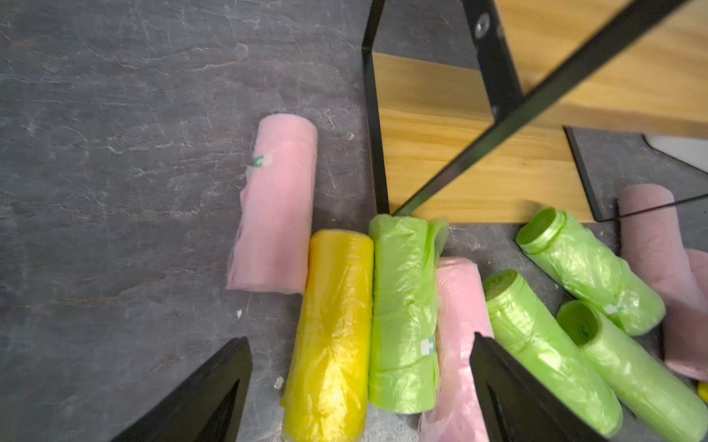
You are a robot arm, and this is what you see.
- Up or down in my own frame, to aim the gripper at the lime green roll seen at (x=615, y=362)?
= down
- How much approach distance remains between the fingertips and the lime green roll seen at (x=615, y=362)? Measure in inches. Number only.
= 3.1
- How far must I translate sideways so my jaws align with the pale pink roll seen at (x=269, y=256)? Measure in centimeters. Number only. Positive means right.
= -6.1
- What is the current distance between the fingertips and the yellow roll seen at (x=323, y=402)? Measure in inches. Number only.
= 3.6
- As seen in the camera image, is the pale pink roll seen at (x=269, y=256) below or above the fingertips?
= above
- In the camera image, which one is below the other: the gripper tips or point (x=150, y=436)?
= point (x=150, y=436)
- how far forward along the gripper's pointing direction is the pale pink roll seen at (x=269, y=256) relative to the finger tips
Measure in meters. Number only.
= 0.080
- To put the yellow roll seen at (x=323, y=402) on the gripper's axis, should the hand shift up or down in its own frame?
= down
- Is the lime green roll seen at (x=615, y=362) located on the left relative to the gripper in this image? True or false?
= false
